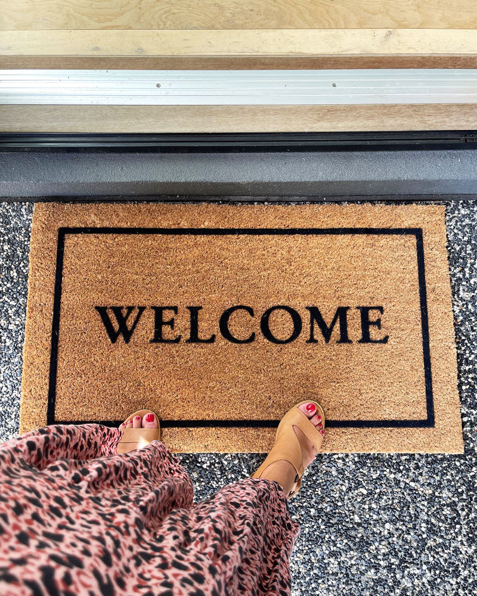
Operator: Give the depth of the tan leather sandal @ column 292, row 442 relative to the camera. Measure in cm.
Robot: Its depth is about 96.7 centimetres.
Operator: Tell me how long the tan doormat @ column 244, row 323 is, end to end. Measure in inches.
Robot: It's 34.4 inches long.
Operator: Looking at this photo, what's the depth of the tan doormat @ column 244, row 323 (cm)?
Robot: Estimated at 103.2 centimetres.
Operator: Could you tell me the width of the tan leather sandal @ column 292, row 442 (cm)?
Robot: About 8.8 centimetres, judging by the image.
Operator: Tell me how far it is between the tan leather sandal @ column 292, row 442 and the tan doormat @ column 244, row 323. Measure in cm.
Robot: Best guess: 25.3 centimetres.
